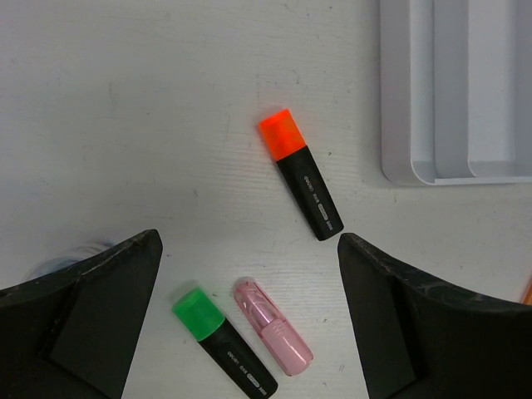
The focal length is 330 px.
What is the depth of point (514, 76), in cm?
28.3
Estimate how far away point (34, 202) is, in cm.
23.3
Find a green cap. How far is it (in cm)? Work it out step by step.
Pixel: (194, 309)
Endpoints: (183, 296), (214, 332)
Size in pixels = √((214 − 183)² + (332 − 296)²) = 48 px
Actual size ≈ 3.5 cm
Depth = focal length × actual size / size in pixels = 330 × 3.5 / 48 = 24.1 cm
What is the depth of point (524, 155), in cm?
28.5
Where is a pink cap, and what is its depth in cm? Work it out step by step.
Pixel: (278, 334)
Endpoints: (238, 282), (303, 369)
Size in pixels = √((303 − 238)² + (369 − 282)²) = 109 px
Actual size ≈ 8.6 cm
Depth = focal length × actual size / size in pixels = 330 × 8.6 / 109 = 26.0 cm
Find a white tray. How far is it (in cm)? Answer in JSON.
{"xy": [457, 56], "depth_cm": 25.4}
